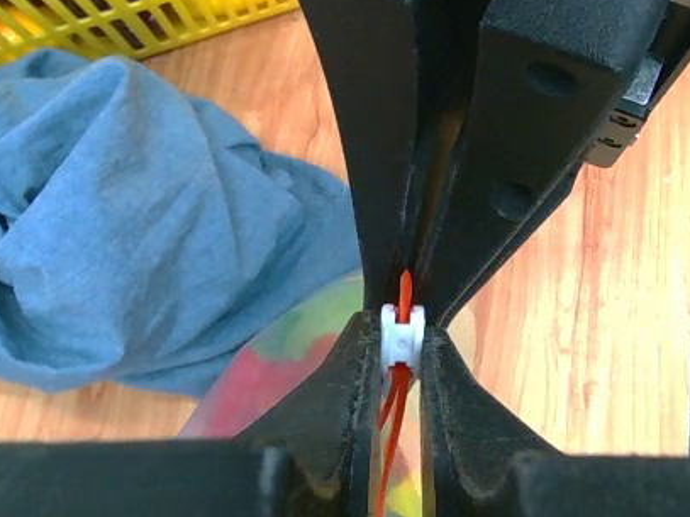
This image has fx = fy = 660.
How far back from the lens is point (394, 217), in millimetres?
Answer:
Roughly 137 millimetres.
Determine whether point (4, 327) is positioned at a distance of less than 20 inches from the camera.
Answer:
Yes
